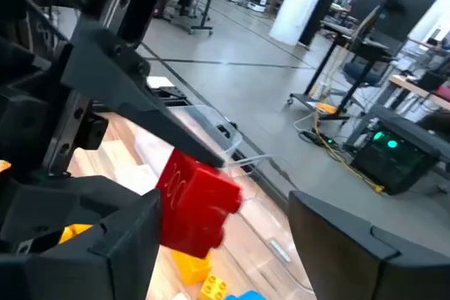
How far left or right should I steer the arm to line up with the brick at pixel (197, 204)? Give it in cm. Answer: left 1.2 centimetres
